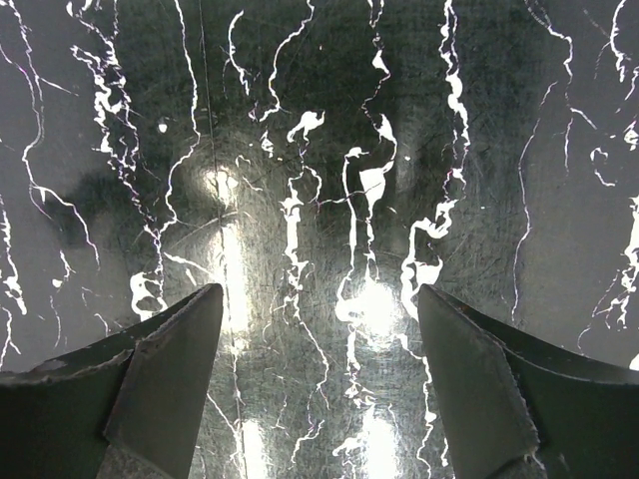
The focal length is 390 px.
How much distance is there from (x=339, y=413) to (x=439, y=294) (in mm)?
162

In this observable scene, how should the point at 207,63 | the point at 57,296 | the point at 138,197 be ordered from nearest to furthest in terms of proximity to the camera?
the point at 207,63 → the point at 138,197 → the point at 57,296

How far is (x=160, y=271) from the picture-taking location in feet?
0.791

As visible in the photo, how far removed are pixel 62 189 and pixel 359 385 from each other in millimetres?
219

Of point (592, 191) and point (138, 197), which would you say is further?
point (138, 197)

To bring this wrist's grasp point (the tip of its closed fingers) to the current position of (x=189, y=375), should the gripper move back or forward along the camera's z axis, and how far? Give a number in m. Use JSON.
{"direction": "back", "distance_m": 0.037}

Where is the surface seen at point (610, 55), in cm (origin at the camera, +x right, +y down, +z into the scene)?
(14.1, -9.3, 19.0)

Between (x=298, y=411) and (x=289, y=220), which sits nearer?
(x=289, y=220)

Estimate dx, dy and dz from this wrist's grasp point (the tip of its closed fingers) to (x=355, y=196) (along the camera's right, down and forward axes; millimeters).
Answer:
(20, -46, 70)

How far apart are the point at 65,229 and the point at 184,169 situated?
8.8cm

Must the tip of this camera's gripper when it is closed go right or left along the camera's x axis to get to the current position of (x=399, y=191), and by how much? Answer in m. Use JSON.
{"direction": "right", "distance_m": 0.044}

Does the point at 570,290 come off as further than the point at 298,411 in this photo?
No

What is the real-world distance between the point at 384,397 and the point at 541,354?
186 mm

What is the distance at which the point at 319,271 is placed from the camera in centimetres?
23.2

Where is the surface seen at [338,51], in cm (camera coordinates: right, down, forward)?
(0.8, -9.9, 20.0)

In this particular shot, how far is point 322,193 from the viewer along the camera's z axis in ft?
0.721

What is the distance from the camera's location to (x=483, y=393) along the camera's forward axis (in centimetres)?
8.9

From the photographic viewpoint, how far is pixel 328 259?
0.754ft

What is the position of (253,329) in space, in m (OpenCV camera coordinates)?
(-0.044, 0.054, 0.246)

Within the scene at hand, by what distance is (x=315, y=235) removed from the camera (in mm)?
227

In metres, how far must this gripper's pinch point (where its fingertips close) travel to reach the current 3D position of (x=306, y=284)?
0.087

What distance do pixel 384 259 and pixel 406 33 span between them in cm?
12.0

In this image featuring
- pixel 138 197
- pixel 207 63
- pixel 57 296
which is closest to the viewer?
pixel 207 63

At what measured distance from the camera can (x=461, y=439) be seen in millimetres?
104

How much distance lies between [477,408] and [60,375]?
88mm

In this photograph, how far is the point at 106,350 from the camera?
0.086m

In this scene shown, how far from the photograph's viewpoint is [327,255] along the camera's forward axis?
229 mm
